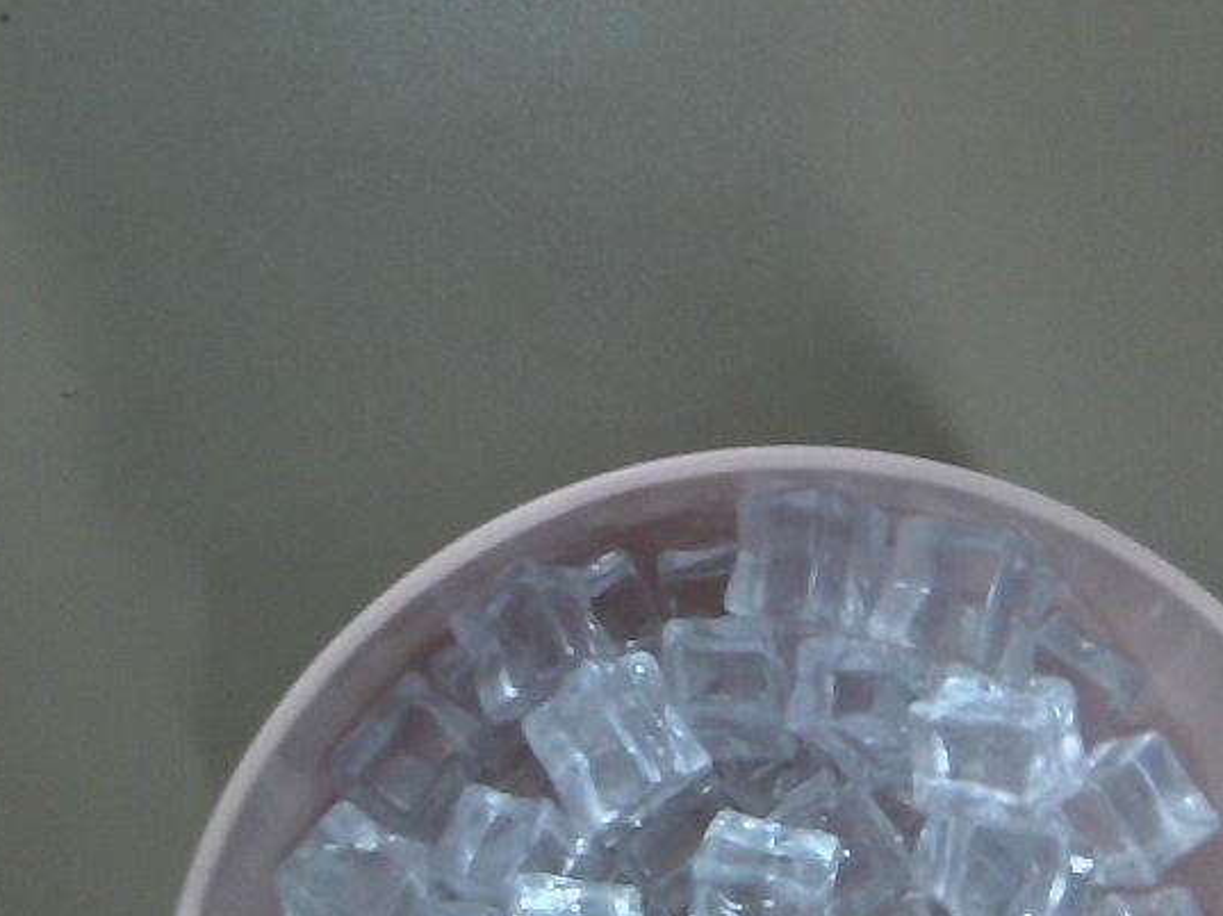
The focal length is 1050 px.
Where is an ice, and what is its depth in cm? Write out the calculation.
Position in the image: (1139, 810)
Edges: (1091, 754), (1171, 865)
Span in the image = sqrt((1171 - 1091)**2 + (865 - 754)**2) = 137 px
Physical span ~ 2.5 cm
Depth = focal length * physical span / span in the image = 1050 * 2.5 / 137 = 19.2 cm
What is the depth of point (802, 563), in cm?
20.4
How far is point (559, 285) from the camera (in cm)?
26.6
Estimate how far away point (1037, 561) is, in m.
0.188
